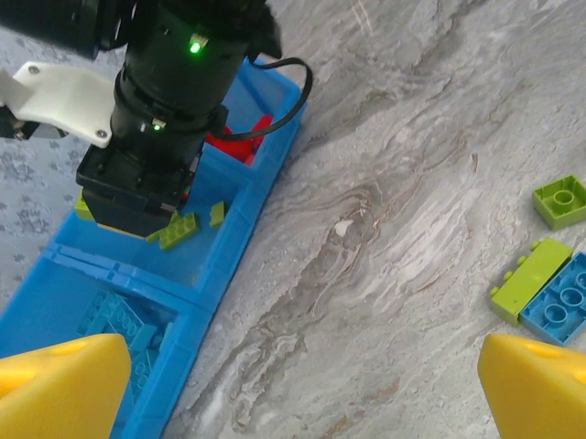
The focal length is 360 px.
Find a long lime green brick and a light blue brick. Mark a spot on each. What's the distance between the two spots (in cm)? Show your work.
Long lime green brick: at (529, 280), depth ≈ 25.4 cm
Light blue brick: at (559, 303), depth ≈ 24.7 cm
Difference across the image ≈ 2.2 cm
Depth difference = 25.4 - 24.7 = 0.7 cm
Straight-line distance = √(difference across the image² + depth difference²) = √(2.2² + 0.7²) = 2.3 cm
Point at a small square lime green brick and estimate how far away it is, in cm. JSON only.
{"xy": [559, 199], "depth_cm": 28.8}
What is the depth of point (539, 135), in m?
0.339
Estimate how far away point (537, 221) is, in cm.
30.2
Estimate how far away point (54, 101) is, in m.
0.218
